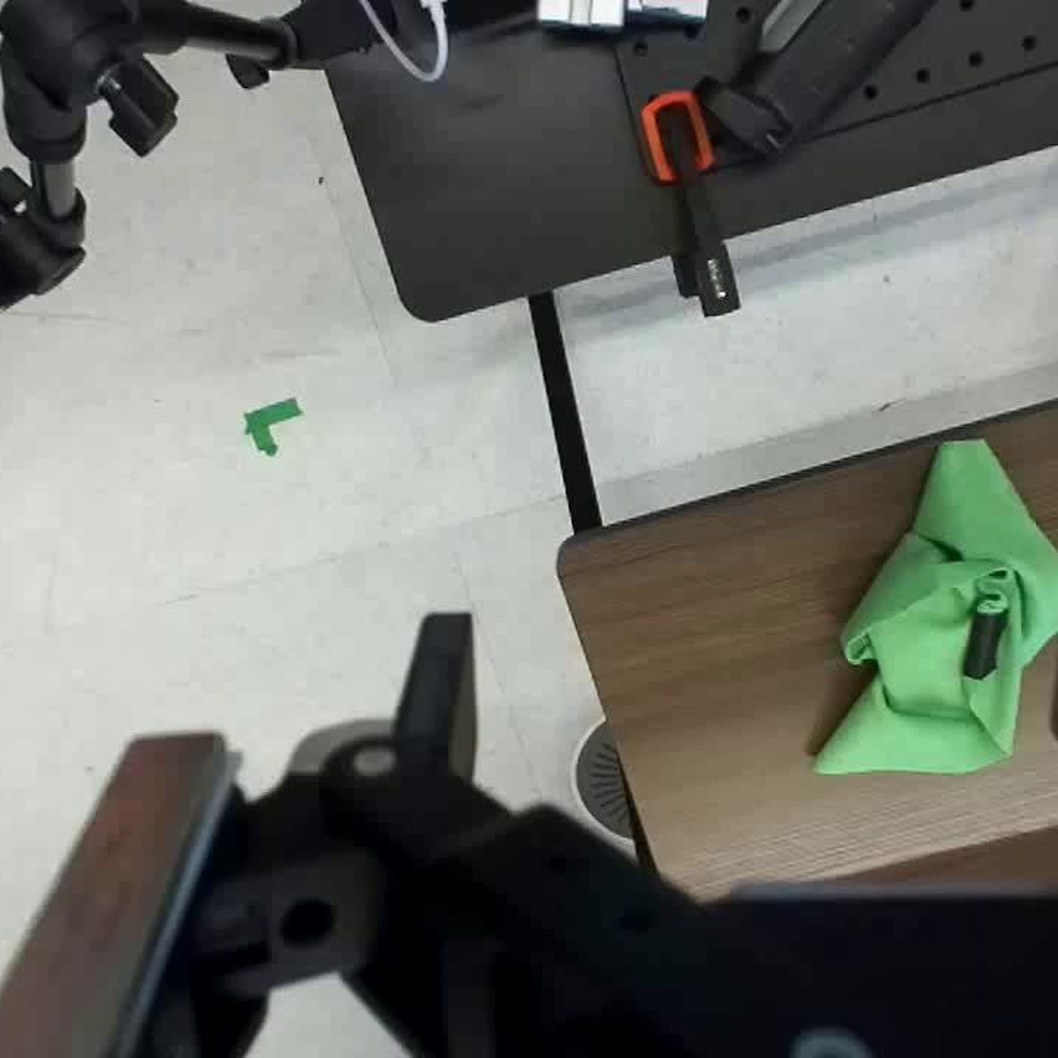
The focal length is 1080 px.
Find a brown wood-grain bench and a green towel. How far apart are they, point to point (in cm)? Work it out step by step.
Brown wood-grain bench: at (707, 647), depth ≈ 69.4 cm
Green towel: at (923, 669), depth ≈ 66.5 cm
Gap in the image plane ≈ 13.1 cm
Depth gap = 69.4 − 66.5 = 2.9 cm
Total distance = √(gap in the image plane² + depth gap²) = √(13.1² + 2.9²) = 13.4 cm
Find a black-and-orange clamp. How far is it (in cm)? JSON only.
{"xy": [704, 241], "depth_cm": 60.2}
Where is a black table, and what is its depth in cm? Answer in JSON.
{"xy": [515, 190], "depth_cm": 60.9}
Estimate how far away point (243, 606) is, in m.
1.466
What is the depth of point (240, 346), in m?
1.346
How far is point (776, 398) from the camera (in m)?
1.359
